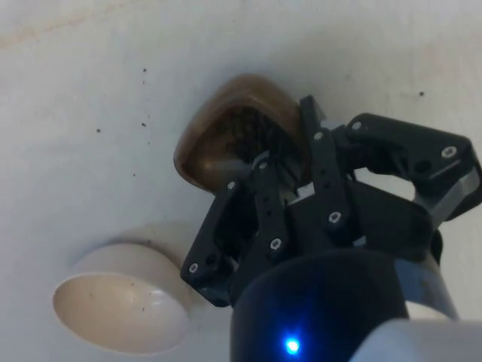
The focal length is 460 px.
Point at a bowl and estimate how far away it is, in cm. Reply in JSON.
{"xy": [120, 305], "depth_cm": 44.8}
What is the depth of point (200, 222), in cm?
38.7
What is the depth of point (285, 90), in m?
0.298
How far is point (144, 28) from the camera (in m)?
0.280
